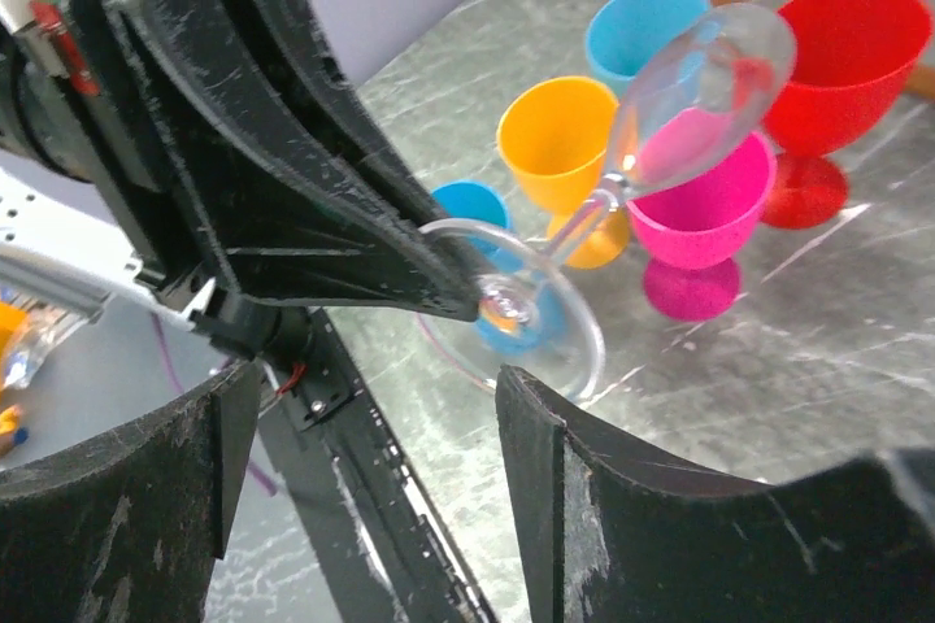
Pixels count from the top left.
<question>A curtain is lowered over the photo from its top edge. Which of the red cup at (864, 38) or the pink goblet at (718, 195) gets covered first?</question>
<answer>The red cup</answer>
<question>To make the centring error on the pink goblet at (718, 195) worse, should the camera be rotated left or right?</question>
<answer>Left</answer>
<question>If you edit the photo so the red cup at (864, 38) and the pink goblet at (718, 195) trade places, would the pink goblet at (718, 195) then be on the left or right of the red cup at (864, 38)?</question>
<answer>Right</answer>
